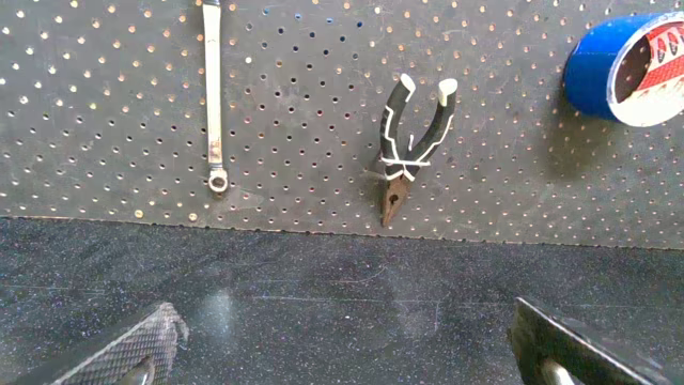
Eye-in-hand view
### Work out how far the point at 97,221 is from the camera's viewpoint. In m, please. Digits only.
0.342

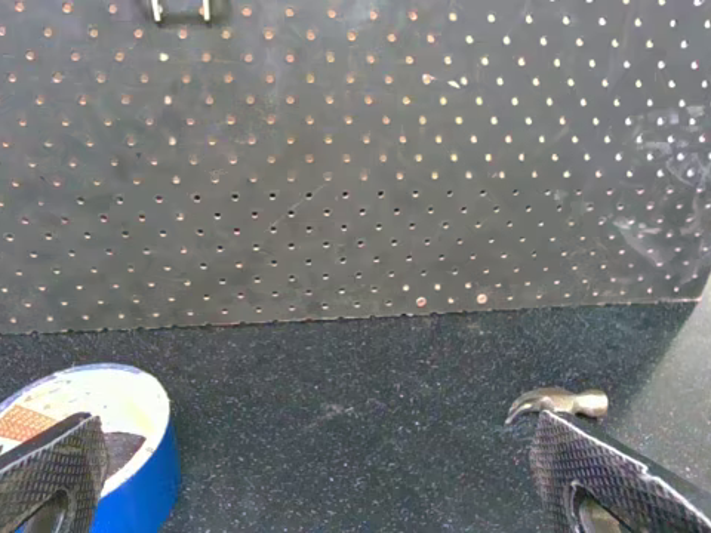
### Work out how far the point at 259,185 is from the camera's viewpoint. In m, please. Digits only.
0.332

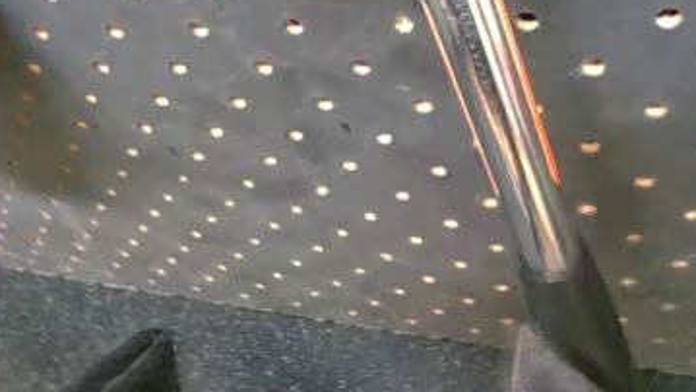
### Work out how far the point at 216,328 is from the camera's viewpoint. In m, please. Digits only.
0.308

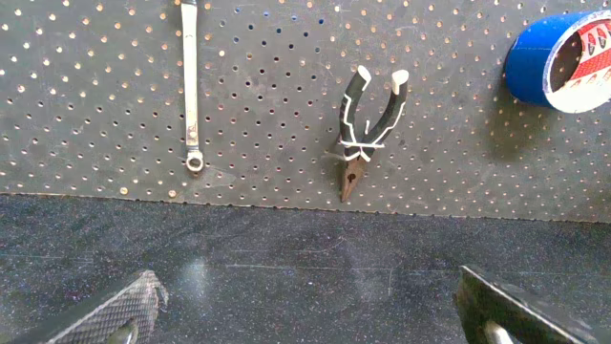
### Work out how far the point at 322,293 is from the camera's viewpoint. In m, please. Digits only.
0.276

